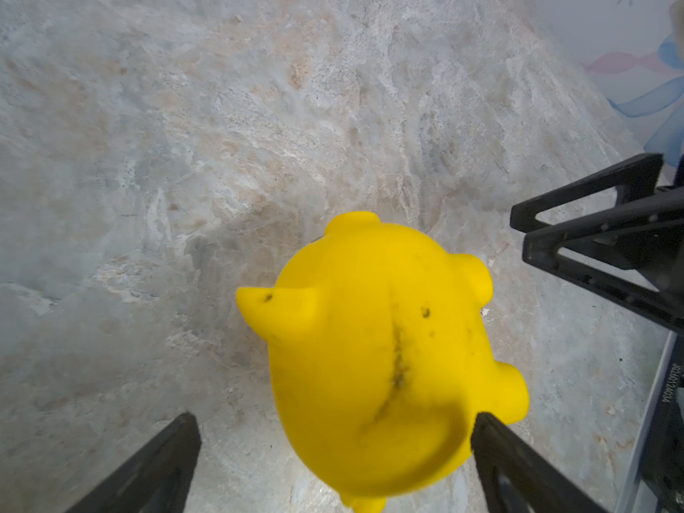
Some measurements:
[request] depth from camera for the spot at <298, 320>
[reply] approx. 10 cm
[request] If you measured straight from the spot at <298, 320> to the spot at <31, 379> with a ruler, what would you get?
[reply] approx. 15 cm
[request] From where this photo was taken, how far away is the spot at <350, 375>?
[reply] approx. 9 cm
[request] Does the spot at <286, 171> appear deeper in the image than the spot at <399, 410>? Return a boolean.
[reply] true
[request] So how far away from us is the spot at <5, 131> in this picture?
[reply] approx. 16 cm
